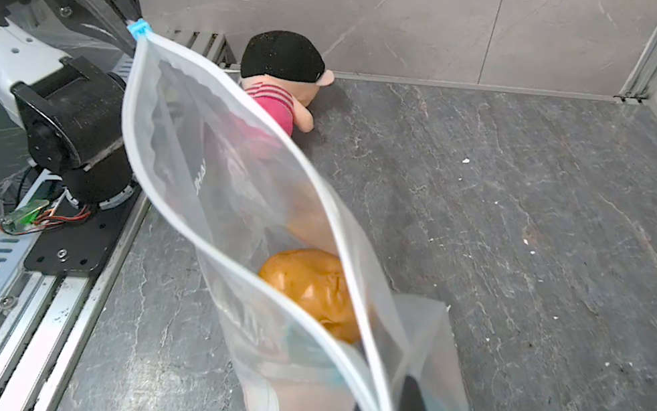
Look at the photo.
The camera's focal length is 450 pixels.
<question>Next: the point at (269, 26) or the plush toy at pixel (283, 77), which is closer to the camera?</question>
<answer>plush toy at pixel (283, 77)</answer>
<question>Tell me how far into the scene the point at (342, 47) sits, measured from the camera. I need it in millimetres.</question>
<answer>736</answer>
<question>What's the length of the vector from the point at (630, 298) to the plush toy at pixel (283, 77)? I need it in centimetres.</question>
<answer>46.9</answer>
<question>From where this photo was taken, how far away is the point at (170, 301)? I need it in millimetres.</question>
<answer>475</answer>
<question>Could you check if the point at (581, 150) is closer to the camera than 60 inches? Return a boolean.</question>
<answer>true</answer>
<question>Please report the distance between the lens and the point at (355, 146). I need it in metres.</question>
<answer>0.596</answer>
